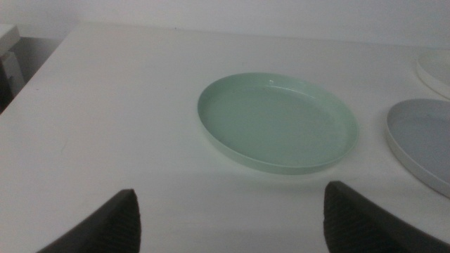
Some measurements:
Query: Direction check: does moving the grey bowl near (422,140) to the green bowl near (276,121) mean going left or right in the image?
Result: left
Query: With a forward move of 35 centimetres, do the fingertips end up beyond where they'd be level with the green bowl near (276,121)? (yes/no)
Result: Yes.
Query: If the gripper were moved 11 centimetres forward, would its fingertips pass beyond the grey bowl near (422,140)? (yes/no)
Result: No.
